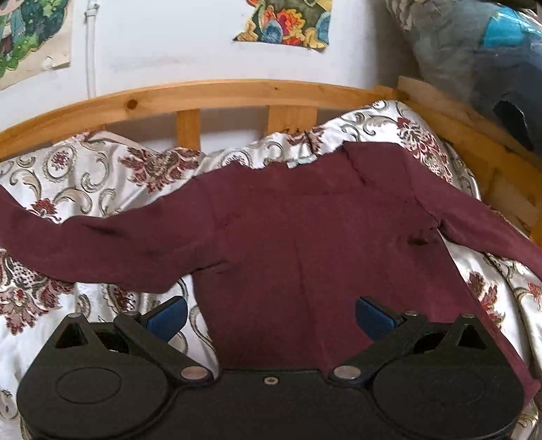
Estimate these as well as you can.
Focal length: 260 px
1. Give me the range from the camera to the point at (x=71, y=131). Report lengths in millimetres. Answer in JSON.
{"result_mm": 363}
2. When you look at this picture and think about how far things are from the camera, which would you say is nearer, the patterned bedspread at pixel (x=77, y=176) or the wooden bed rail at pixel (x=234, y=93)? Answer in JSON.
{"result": "patterned bedspread"}
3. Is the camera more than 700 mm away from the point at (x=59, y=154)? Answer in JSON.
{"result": false}
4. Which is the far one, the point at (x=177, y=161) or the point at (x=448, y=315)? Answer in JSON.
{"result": "point at (x=177, y=161)"}
